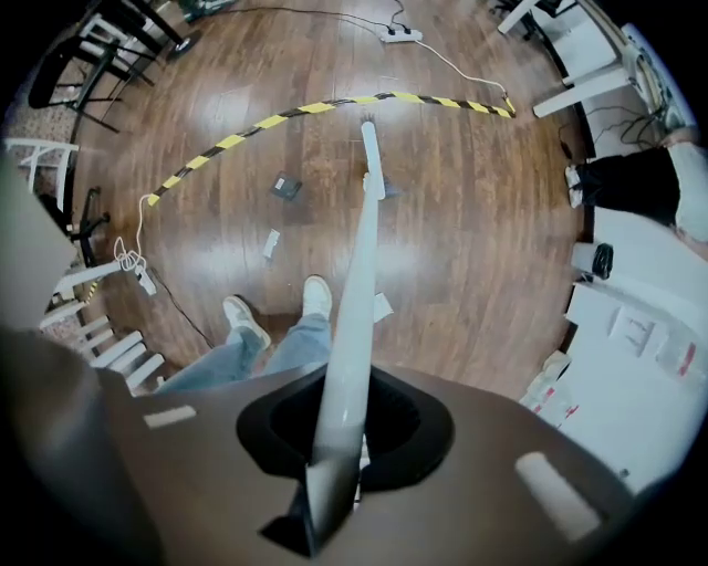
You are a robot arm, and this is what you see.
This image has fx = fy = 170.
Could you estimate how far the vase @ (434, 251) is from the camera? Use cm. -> There isn't a vase in this view.
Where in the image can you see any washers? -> No washers in view, so I can't say.
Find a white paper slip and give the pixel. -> (272, 243)
